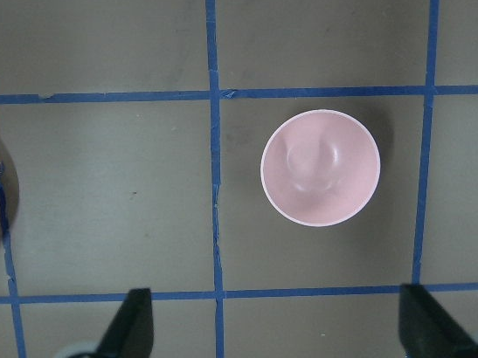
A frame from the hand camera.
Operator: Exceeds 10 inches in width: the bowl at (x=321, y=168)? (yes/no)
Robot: No.
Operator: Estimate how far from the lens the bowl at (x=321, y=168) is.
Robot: 45.2 centimetres.
